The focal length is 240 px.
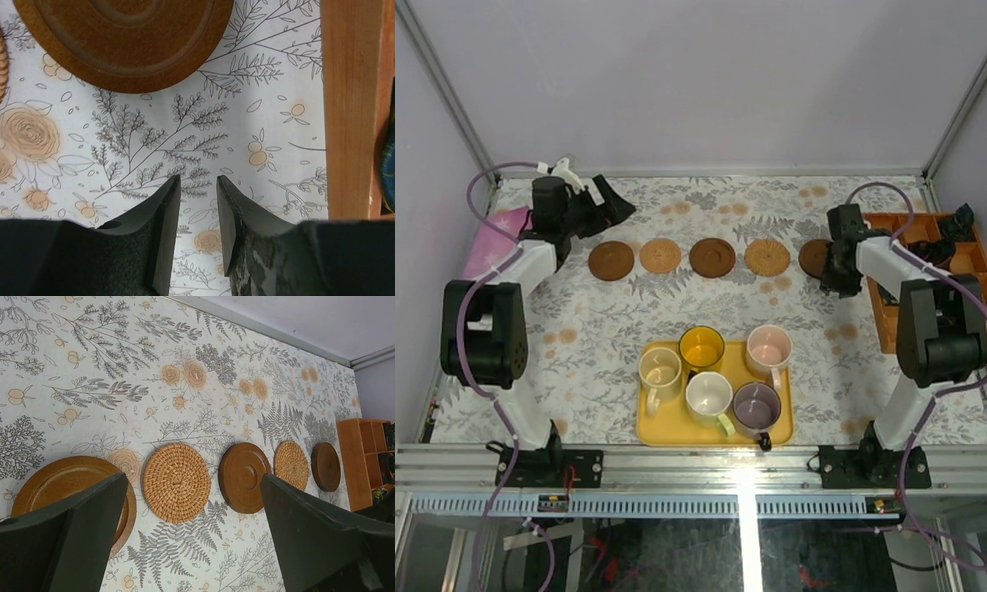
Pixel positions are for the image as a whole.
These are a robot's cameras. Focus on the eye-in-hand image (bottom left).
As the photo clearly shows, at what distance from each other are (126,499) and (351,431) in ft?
1.82

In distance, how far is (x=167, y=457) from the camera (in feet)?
0.97

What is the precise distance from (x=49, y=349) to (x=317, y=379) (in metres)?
0.56

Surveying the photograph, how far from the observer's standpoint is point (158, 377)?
1.025ft

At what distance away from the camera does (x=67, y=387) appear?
0.25m

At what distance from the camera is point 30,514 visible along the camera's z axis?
8.2cm

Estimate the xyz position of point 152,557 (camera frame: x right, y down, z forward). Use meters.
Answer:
(-0.053, 0.126, 0.273)

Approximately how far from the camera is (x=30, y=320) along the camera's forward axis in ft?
0.77

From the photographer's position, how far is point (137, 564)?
0.26m

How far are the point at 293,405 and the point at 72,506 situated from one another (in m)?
0.48

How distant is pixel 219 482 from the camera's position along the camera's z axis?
346 mm

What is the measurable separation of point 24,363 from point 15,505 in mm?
132

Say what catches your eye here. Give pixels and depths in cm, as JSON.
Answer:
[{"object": "dark coaster", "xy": [68, 487], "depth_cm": 22.6}, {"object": "woven coaster", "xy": [175, 482], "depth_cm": 29.9}]

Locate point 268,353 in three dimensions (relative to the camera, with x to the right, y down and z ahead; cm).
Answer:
(13.6, -18.4, 46.8)

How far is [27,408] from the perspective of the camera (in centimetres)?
22.2

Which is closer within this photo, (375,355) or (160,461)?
(160,461)

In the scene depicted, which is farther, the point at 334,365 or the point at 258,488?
the point at 334,365

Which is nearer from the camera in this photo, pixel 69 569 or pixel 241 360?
pixel 69 569
